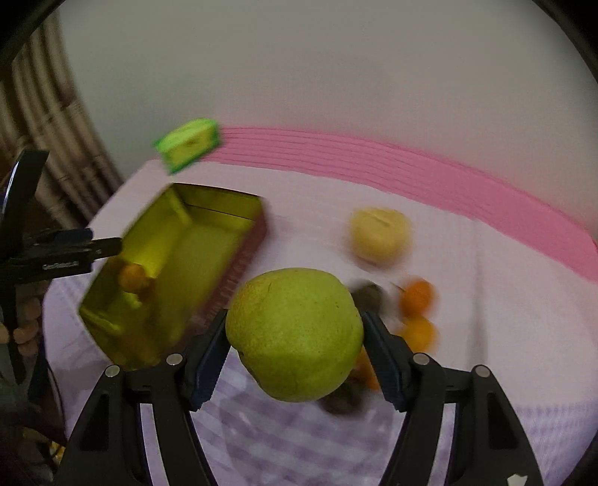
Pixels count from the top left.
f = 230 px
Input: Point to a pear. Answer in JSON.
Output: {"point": [295, 333]}
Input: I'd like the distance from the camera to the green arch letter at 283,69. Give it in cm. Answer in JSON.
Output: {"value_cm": null}
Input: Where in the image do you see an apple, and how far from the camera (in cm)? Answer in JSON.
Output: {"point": [379, 236], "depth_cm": 20.9}
